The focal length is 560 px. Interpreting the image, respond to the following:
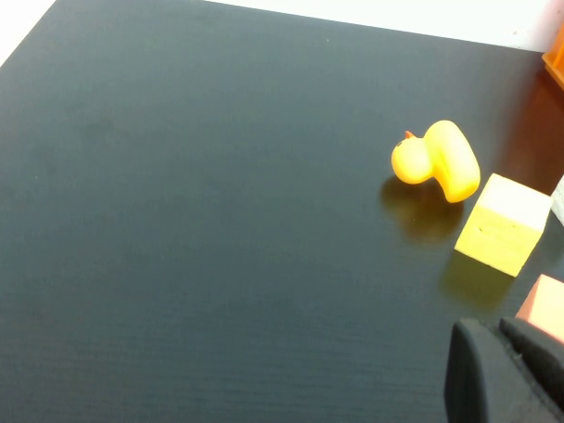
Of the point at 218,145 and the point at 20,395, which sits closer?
the point at 20,395

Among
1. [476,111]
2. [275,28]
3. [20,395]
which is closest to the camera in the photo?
[20,395]

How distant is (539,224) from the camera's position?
301 millimetres

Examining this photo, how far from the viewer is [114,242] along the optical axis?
293 mm

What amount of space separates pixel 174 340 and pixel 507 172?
0.892 ft

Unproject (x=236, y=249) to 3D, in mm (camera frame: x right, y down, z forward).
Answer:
(-25, 21, 302)

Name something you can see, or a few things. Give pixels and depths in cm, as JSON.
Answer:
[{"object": "pink cube", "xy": [549, 309], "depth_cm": 25.3}, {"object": "table", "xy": [213, 220], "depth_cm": 31.8}]

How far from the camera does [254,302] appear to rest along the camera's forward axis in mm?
277

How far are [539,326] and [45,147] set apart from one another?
288 mm

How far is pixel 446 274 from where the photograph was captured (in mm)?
314

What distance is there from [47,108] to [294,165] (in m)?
0.17

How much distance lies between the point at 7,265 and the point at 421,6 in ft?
1.49

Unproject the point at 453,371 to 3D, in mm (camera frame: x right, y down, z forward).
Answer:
(33, 31, 111)

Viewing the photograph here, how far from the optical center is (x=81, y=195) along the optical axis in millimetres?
316

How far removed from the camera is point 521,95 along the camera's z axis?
0.50 meters

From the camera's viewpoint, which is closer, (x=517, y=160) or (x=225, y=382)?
(x=225, y=382)

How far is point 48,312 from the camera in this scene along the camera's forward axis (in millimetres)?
255

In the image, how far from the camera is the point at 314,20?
1.825 feet
